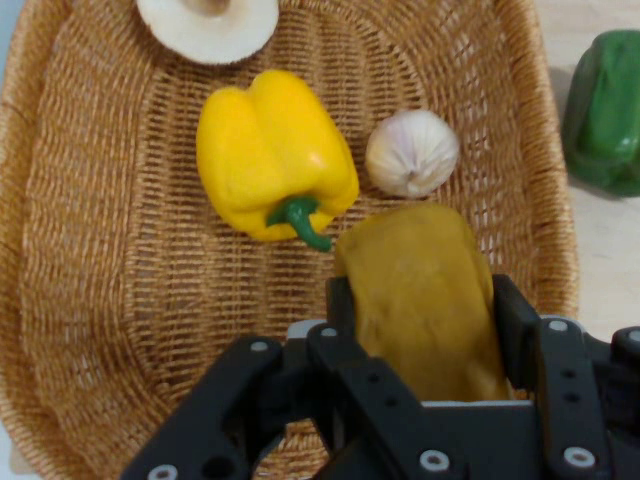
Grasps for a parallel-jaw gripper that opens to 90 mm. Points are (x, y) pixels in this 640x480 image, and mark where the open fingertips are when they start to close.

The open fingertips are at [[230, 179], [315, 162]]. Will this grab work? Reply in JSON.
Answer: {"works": false, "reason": "too_narrow"}

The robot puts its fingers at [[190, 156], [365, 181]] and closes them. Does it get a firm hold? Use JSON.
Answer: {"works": true}

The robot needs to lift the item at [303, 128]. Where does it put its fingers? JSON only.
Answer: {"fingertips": [[189, 166], [365, 160]]}

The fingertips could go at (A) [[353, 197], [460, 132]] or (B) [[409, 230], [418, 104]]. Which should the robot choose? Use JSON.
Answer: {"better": "B", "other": "blocked"}

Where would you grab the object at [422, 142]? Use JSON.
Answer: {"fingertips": [[400, 226], [414, 107]]}

